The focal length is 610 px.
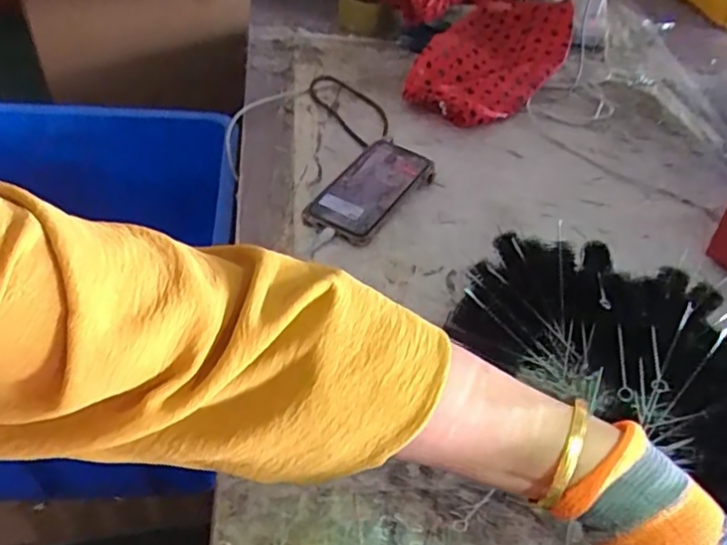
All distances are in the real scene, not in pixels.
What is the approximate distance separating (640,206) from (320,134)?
0.371 metres

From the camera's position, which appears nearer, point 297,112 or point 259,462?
point 259,462

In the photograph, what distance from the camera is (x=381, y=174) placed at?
65.6cm

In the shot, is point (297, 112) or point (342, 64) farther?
point (342, 64)

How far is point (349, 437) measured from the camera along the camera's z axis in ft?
0.939

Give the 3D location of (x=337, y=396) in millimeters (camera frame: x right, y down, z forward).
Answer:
(-12, 56, 276)

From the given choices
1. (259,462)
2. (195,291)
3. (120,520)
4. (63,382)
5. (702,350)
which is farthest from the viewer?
(120,520)

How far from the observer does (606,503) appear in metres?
0.279

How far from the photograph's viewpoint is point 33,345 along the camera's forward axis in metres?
0.220

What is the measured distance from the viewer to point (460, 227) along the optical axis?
2.078 feet

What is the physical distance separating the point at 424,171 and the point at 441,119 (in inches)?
5.24

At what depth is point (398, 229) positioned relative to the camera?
616 millimetres

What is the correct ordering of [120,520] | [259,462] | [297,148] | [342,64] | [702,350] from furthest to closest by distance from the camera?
[120,520] > [342,64] > [297,148] > [702,350] > [259,462]

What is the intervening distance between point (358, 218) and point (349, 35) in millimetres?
411

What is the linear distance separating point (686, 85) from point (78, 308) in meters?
0.929

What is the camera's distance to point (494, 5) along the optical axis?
866 millimetres

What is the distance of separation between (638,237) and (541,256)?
170 mm

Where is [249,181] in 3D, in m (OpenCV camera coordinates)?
(-0.132, -0.105, 0.694)

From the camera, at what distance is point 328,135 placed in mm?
716

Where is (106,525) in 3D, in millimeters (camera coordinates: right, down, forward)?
(-443, 436, 1037)

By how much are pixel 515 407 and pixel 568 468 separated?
36 mm

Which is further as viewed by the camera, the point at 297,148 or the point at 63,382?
the point at 297,148

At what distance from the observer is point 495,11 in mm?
836
